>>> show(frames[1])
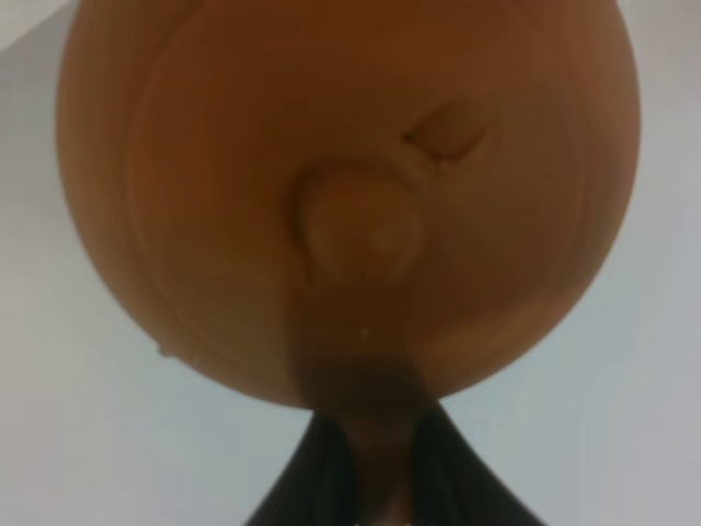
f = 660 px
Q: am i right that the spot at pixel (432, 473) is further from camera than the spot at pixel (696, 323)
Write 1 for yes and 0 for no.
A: 0
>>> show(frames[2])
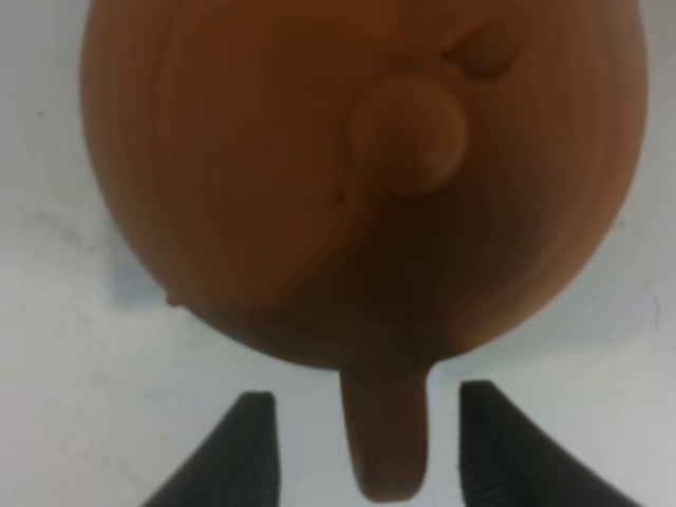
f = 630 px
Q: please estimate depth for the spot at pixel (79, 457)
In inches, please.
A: 6.7
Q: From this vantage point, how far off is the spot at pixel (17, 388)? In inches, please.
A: 6.4
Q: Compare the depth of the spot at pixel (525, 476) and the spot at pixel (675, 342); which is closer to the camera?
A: spot at pixel (525, 476)
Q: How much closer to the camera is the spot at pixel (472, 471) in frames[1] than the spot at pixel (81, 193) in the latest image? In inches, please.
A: 2.3
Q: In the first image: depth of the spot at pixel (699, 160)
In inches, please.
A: 6.4
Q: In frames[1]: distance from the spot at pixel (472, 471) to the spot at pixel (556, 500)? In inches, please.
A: 4.8
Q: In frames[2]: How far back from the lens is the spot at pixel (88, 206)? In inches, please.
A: 5.9
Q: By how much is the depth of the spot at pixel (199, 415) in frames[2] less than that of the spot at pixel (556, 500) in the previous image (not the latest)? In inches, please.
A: 1.2
